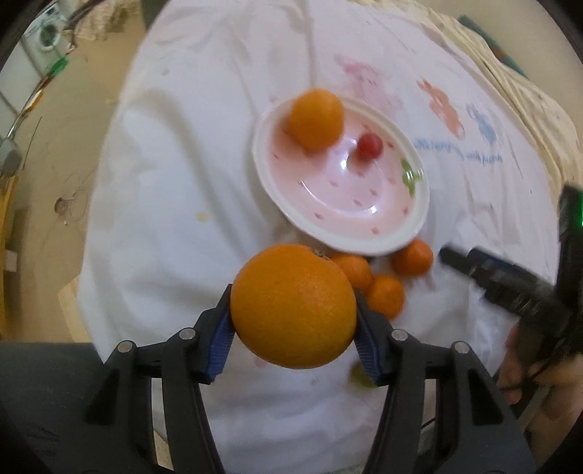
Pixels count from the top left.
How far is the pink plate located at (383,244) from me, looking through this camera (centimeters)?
~19.3 cm
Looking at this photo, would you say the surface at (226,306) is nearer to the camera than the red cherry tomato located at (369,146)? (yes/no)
Yes
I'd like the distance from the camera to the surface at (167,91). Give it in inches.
~6.8 in
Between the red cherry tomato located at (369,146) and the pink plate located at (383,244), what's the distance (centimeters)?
~11.3 cm
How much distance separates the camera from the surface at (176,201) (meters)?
~0.167 m
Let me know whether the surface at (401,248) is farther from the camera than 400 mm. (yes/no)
No
